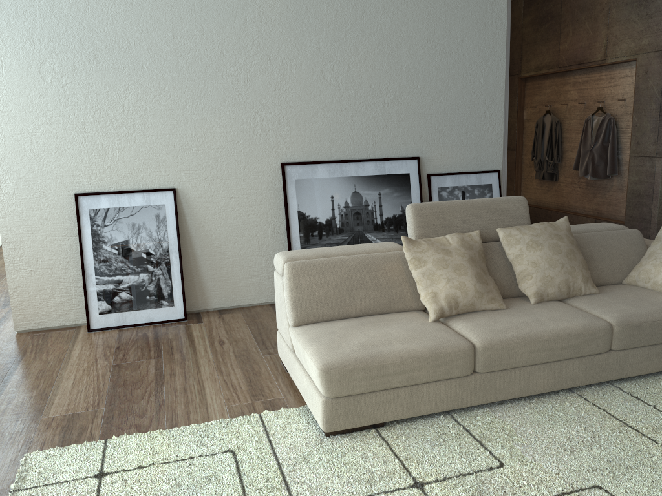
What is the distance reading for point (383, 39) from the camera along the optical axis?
15.0 feet

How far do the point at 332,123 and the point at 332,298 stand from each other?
198 cm

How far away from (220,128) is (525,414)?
9.55 feet

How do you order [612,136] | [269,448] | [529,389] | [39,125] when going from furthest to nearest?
[612,136] → [39,125] → [529,389] → [269,448]

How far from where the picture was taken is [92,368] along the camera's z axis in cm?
348

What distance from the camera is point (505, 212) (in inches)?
136

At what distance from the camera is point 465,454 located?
2.42 m

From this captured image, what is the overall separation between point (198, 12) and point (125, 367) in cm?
252

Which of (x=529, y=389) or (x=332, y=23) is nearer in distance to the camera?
(x=529, y=389)

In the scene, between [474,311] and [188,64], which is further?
[188,64]

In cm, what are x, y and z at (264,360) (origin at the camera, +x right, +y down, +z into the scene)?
(-41, 69, 353)

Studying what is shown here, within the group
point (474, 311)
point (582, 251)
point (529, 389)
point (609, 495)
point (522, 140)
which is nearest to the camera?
point (609, 495)

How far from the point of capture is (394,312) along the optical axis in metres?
3.14

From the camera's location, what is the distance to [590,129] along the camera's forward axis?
645 cm

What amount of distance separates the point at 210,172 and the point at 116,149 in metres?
0.69

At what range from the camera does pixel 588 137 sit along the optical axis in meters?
6.50

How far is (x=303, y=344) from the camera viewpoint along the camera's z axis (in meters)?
2.76

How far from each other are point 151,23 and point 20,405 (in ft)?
8.70

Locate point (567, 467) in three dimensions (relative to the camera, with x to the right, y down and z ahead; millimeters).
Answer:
(952, 885, 2304)

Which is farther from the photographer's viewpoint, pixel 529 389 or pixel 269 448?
pixel 529 389

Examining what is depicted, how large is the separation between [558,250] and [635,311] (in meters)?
0.51

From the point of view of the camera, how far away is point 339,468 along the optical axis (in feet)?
7.69

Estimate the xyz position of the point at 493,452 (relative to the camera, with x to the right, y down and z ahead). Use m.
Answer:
(0.69, 0.87, 2.42)
